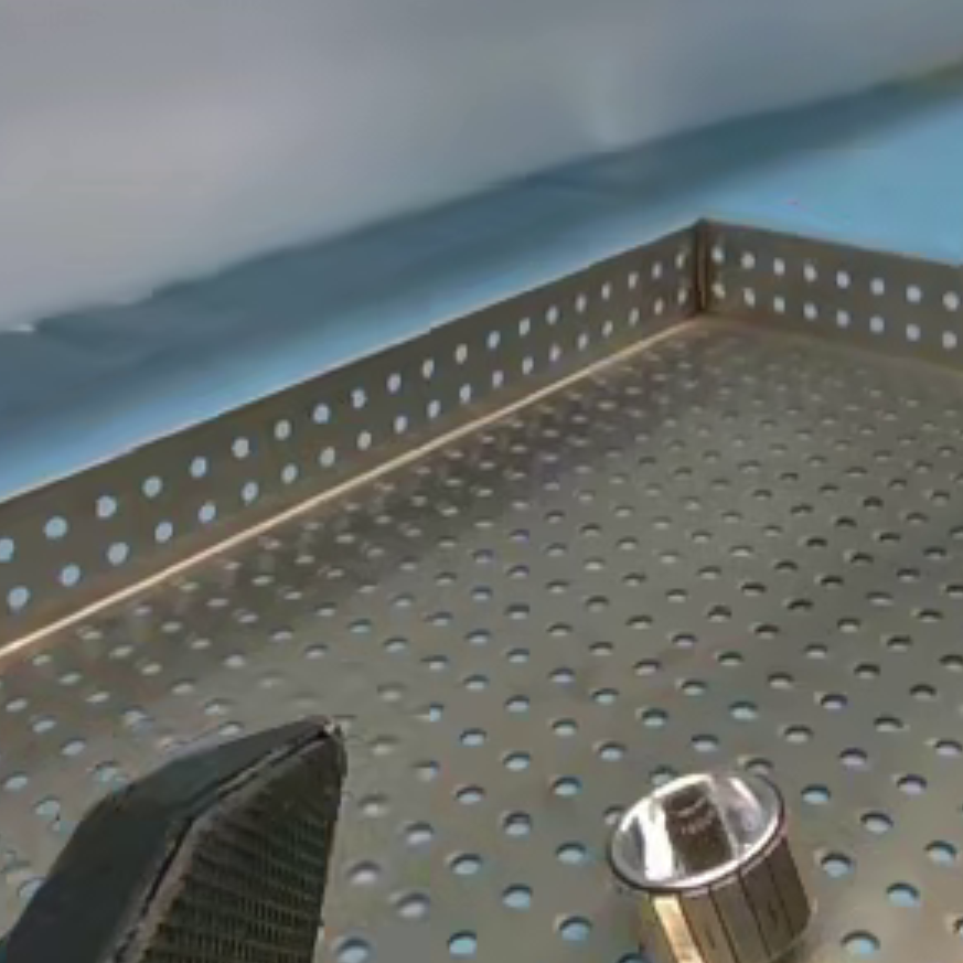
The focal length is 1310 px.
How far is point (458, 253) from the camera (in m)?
0.642
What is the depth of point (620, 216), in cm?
68.8
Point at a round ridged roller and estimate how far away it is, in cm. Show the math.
Location: (703, 868)
Edges: (633, 903), (793, 850)
Size in pixels = sqrt((793 - 633)^2 + (903 - 850)^2) = 169 px
Physical size: about 3.2 cm
Depth = focal length * physical size / size in pixels = 1310 * 3.2 / 169 = 24.8 cm
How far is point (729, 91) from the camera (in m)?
0.901
